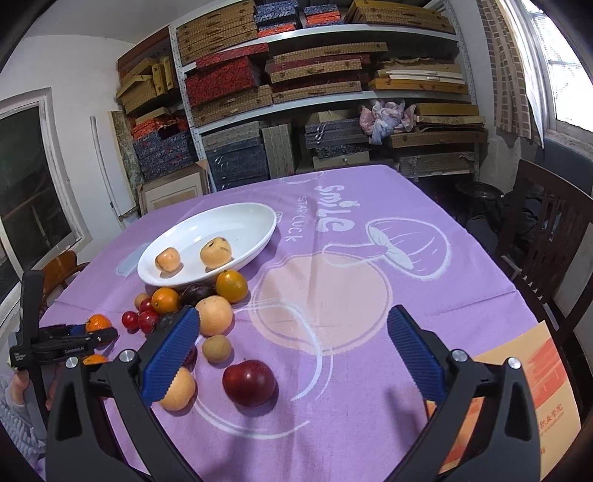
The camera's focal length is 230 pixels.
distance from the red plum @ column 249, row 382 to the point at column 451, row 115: 156.6 cm.
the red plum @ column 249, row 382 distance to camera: 13.7 cm.
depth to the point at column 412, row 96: 101.8 cm.
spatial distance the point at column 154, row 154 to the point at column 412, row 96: 183.9 cm.
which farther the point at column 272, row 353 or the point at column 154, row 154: The point at column 154, row 154.
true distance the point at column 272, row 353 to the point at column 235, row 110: 138.9 cm.
